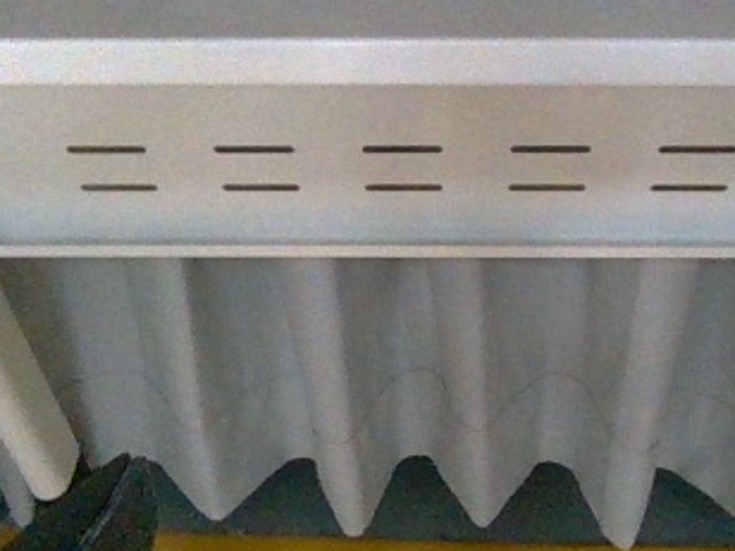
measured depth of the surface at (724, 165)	55.5 cm
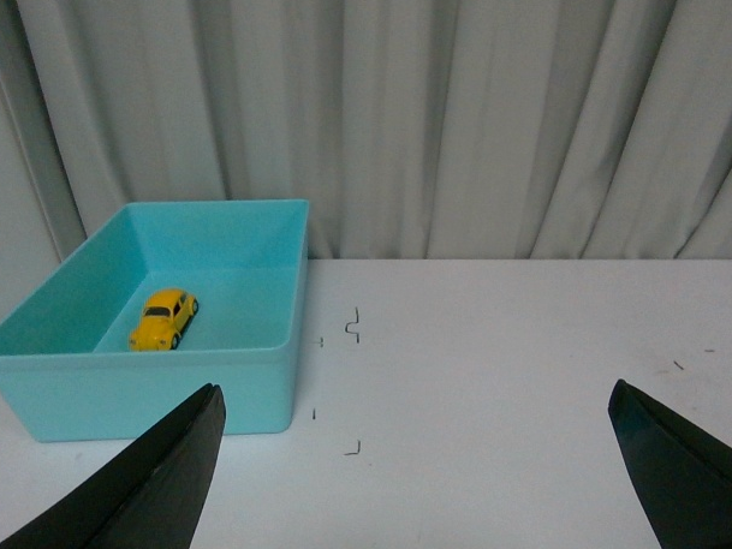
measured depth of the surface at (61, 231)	57.4 cm
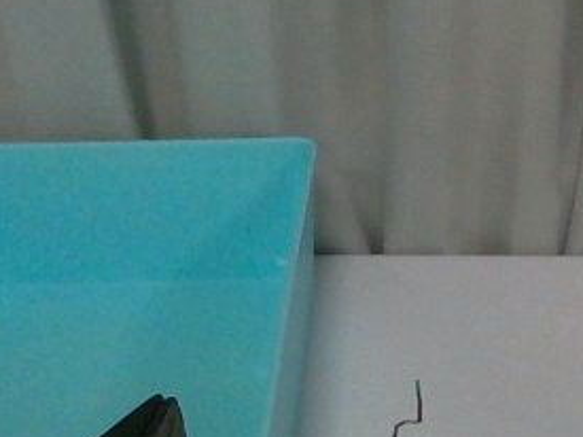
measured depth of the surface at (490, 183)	55.3 cm
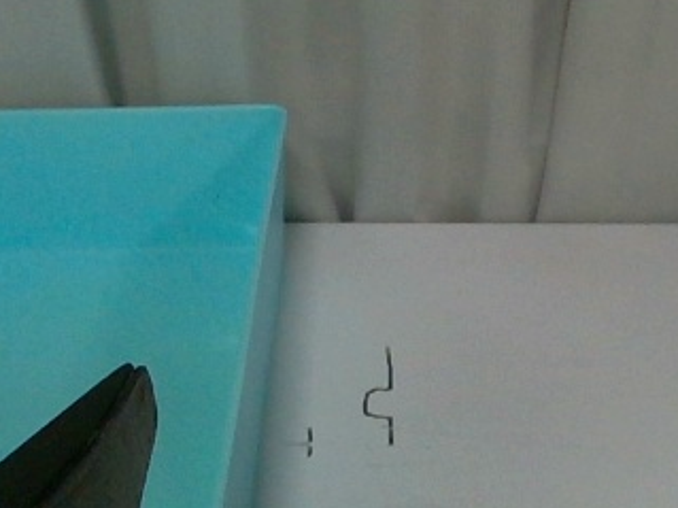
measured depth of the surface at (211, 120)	51.1 cm
